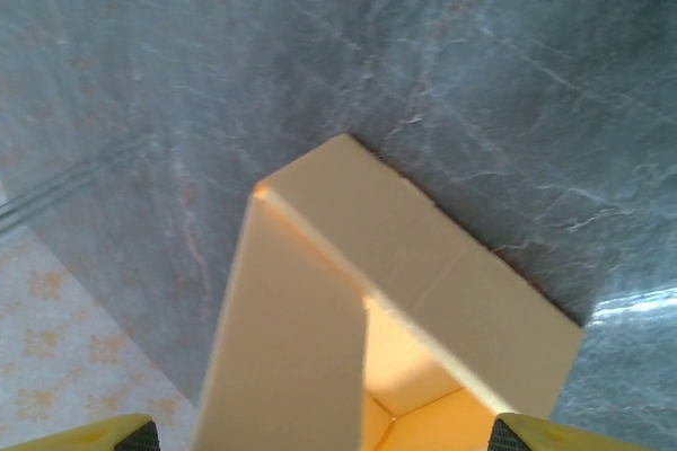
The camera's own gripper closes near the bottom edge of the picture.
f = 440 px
hand lateral shift for the paper box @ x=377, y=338 (mm; use signs: + is right): +26
gripper advance to level with the paper box (mm): 104
